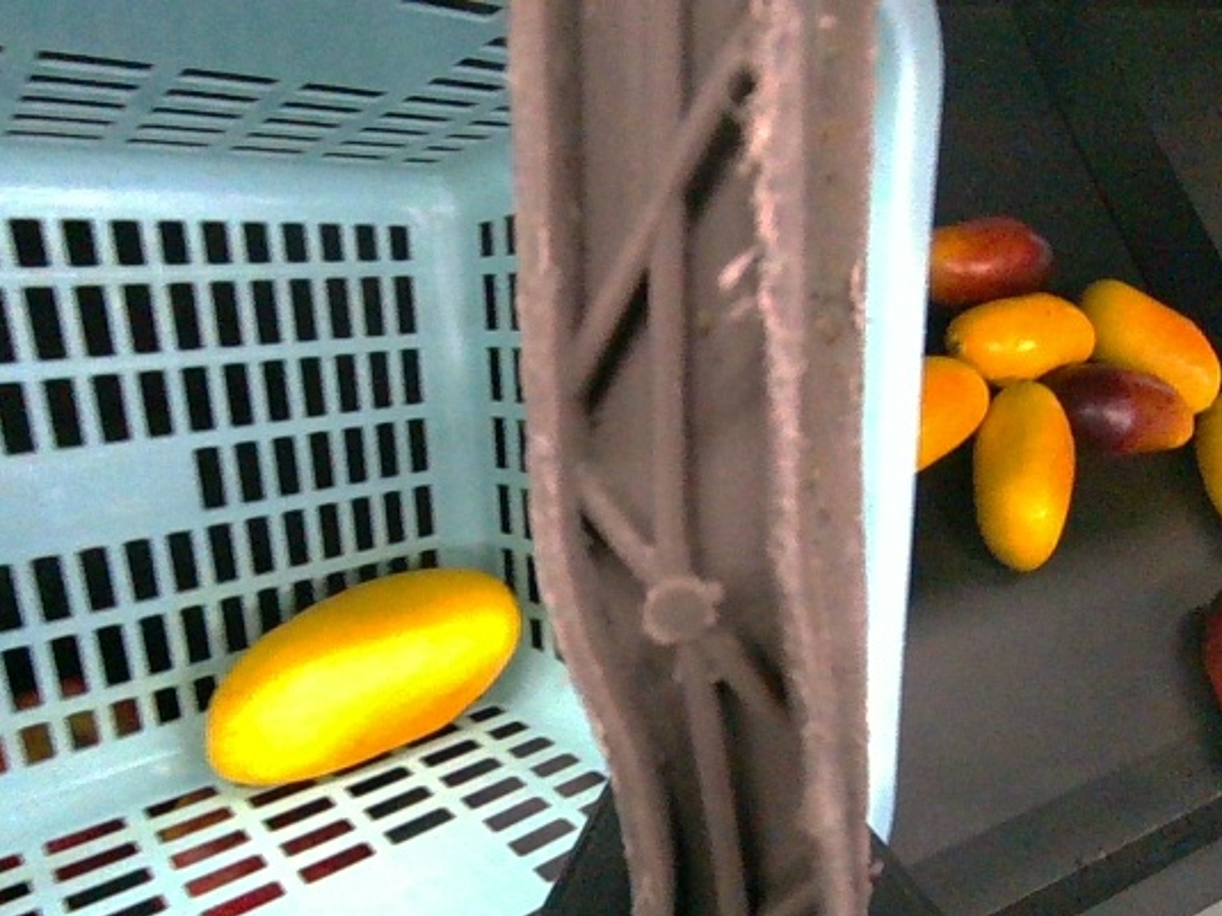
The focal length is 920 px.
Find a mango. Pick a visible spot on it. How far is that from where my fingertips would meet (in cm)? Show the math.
Where the fingertips would meet: at (702, 725), depth ≈ 10.2 cm
Mango: at (366, 672), depth ≈ 30.3 cm
Forward = object depth - fingertip depth = 30.3 - 10.2 = 20.1 cm
Right of the fingertips ≈ -9.1 cm
Down from the fingertips ≈ 1.9 cm
Distance = √(forward² + right² + down²) = √(20.1² + (-9.1)² + 1.9²) = 22.1 cm
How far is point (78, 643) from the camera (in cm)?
29.1
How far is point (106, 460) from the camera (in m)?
0.287
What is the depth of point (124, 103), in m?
0.222
